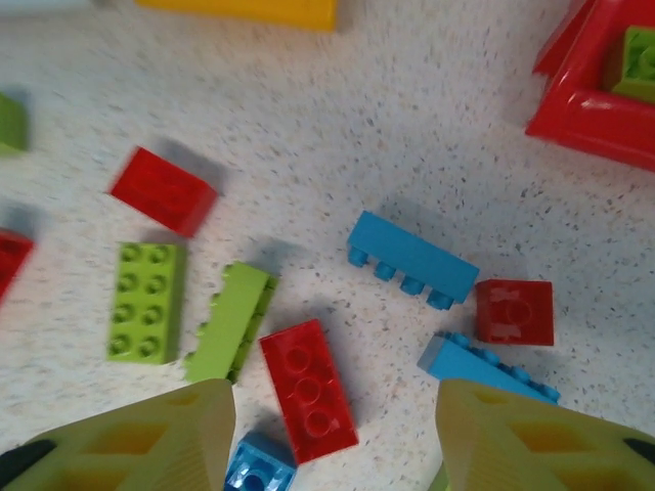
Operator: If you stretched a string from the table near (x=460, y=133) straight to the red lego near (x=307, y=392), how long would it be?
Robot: 16.9 centimeters
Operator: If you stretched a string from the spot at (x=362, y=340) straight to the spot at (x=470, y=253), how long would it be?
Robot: 7.8 centimeters
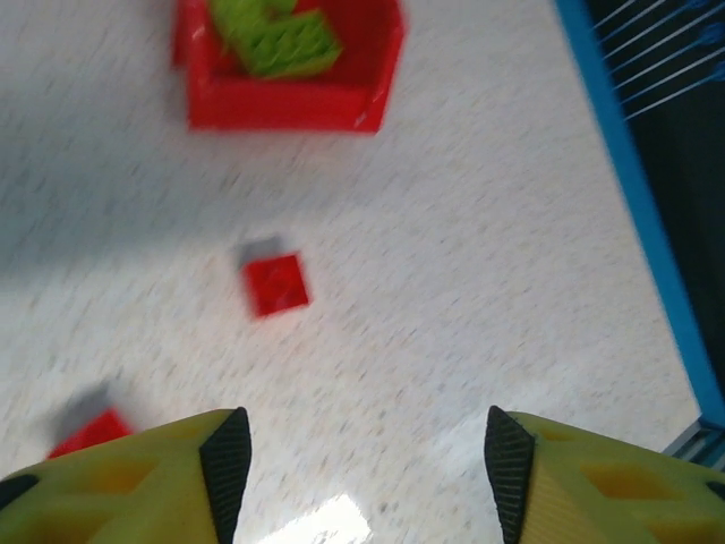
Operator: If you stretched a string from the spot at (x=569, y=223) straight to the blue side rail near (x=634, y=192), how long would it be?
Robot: 13.3 centimeters
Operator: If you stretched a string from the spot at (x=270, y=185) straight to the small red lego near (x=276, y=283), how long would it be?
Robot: 7.0 centimeters
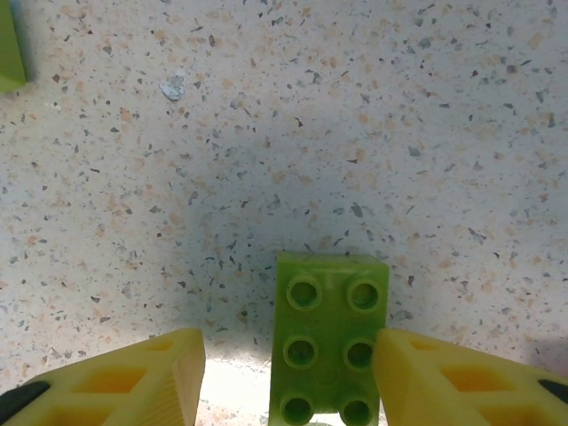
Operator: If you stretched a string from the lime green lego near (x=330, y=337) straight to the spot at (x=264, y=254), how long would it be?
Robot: 3.4 centimeters
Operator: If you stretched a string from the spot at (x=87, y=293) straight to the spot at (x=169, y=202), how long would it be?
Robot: 4.3 centimeters
